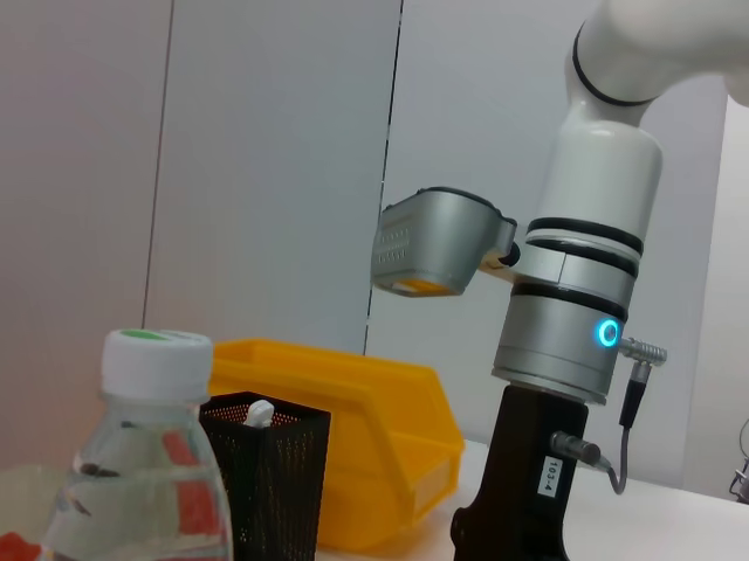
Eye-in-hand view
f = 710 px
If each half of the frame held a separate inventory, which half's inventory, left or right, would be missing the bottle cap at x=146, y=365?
Right.
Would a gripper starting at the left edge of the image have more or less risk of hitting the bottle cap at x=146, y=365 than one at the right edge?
More.
